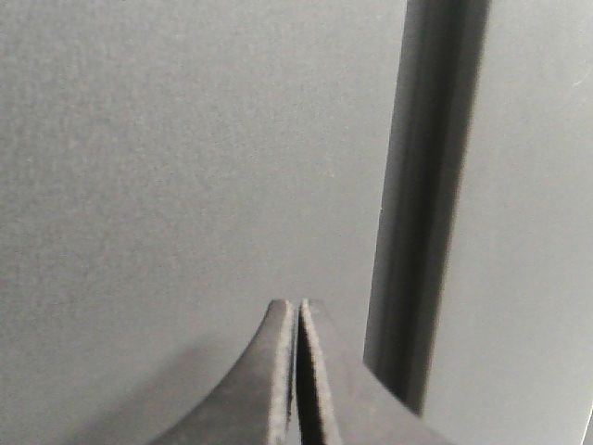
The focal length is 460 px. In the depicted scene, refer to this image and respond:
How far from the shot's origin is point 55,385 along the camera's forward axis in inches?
4.45

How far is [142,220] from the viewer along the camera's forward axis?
0.116 meters

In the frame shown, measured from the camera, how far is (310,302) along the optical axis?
112 mm

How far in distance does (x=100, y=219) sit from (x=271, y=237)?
5.5 centimetres

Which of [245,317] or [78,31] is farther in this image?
[245,317]

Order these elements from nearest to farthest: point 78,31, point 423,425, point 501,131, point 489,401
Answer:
point 423,425, point 78,31, point 501,131, point 489,401

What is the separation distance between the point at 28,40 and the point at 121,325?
71 millimetres

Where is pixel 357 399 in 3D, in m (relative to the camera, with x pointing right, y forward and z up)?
(0.009, 0.072, -0.030)

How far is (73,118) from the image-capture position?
100 mm

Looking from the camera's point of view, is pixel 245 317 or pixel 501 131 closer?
pixel 245 317

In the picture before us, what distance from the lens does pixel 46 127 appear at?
0.097 metres

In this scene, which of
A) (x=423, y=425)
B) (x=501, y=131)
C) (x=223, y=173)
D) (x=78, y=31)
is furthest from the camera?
(x=501, y=131)

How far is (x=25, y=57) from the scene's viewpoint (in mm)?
92

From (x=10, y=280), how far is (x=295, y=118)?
0.085m

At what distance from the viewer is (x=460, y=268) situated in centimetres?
21.7

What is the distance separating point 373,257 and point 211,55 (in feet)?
0.360

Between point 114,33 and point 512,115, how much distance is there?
0.169 metres

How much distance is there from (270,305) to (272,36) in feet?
0.240

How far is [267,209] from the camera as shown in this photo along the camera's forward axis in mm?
143

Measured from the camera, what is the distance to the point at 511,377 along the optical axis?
272 millimetres

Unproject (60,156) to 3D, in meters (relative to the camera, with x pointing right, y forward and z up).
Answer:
(-0.051, 0.100, 0.010)

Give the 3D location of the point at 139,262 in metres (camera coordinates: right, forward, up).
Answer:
(-0.041, 0.119, -0.015)

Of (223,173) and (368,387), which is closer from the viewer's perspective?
(368,387)
